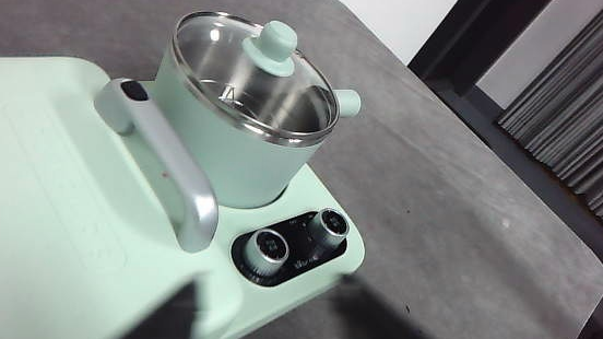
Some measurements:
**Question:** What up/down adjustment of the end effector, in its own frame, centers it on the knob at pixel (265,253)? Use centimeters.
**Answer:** You'd move 12.4 cm down.

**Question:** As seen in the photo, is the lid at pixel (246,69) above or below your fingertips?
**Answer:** In the photo, the lid at pixel (246,69) is above the fingertips.

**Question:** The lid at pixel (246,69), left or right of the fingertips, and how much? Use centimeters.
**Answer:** Should be 2.1 cm to the left.

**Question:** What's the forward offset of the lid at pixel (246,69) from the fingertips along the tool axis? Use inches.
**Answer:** I'd say 11.9 in.

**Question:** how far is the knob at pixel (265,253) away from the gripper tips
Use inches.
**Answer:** Roughly 10.4 in.

